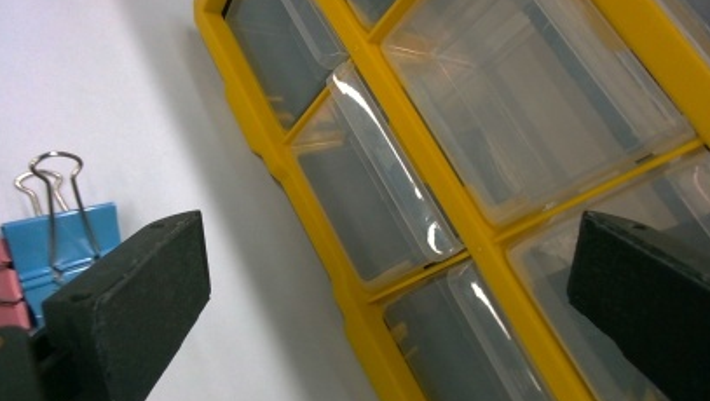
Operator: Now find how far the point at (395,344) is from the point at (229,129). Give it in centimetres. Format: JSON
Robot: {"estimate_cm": 18.5}
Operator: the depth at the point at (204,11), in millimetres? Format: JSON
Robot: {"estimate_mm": 279}
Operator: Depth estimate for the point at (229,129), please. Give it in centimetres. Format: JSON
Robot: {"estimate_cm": 27.1}
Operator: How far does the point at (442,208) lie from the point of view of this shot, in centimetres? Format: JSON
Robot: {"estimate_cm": 19.0}
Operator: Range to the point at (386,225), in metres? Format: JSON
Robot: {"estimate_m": 0.220}
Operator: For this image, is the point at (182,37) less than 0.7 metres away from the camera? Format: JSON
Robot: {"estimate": true}
